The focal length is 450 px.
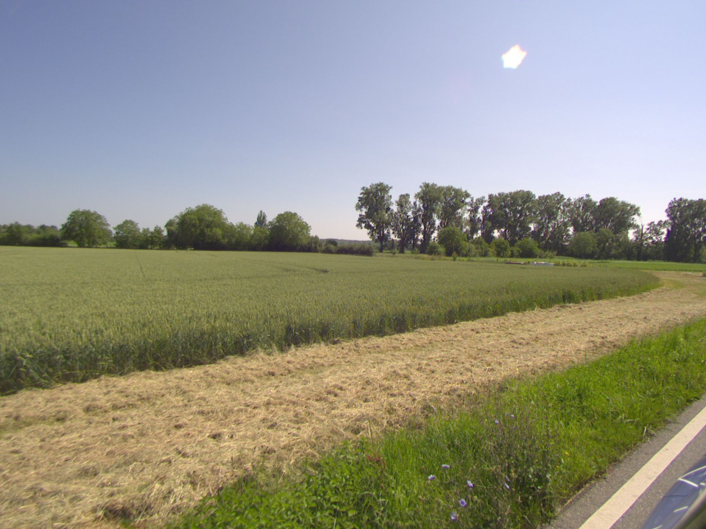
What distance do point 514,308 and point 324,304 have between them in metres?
7.23

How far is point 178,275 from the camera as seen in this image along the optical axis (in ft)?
73.2

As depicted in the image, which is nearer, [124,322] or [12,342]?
[12,342]

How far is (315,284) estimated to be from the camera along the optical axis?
18.5m

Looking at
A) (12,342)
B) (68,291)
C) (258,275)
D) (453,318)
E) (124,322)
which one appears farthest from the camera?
(258,275)

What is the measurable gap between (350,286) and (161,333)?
10798mm

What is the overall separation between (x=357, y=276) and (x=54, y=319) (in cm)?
1665

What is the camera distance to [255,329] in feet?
27.7

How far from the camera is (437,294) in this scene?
14353 millimetres

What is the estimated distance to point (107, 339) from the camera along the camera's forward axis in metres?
6.90

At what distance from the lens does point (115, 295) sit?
13113mm

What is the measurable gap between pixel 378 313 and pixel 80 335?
6.33 m

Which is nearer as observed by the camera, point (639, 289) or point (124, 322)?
point (124, 322)

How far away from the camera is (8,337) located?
22.4 ft

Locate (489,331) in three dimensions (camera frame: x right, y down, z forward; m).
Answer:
(3.46, 1.63, 11.49)

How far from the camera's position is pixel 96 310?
9716 mm

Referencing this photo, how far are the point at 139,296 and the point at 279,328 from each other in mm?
6173

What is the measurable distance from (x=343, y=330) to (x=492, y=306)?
20.9 ft

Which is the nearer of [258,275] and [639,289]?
[258,275]

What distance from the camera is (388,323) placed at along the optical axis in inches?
431

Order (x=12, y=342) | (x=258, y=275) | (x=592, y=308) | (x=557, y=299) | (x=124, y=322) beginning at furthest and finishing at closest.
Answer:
(x=258, y=275) > (x=557, y=299) > (x=592, y=308) > (x=124, y=322) > (x=12, y=342)

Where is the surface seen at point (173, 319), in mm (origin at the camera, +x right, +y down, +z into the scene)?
(-3349, 989, 8197)

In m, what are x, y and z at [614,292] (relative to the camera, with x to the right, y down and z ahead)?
(12.94, 1.33, 22.77)
